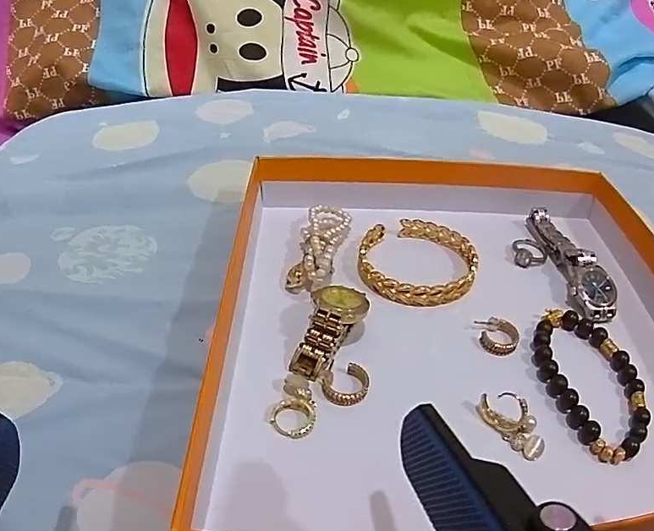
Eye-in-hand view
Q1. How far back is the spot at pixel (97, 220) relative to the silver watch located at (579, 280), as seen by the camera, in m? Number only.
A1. 0.039

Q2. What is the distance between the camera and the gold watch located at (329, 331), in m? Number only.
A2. 0.199

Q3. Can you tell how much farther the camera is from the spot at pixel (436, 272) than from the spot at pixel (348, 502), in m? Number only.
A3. 0.097

